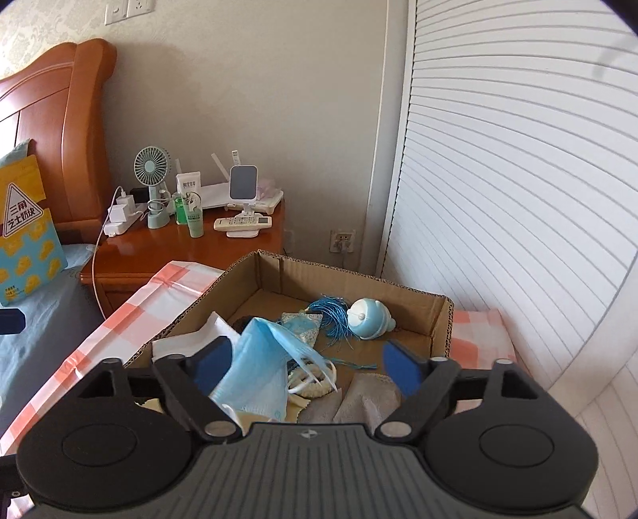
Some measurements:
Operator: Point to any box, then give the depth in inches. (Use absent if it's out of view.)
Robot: [438, 315], 13.0 inches
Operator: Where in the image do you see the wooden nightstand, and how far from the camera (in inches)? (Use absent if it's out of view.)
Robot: [187, 251], 24.2 inches
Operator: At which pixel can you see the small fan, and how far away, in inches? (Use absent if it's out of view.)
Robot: [153, 184], 25.9 inches
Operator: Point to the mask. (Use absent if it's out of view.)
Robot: [259, 375]
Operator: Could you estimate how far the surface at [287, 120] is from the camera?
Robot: From where the picture was taken, the surface at [287, 120] is about 30.4 inches away.
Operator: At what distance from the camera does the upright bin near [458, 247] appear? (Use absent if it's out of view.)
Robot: absent
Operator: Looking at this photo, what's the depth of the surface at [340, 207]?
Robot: In camera coordinates, the surface at [340, 207] has a depth of 37.5 inches.
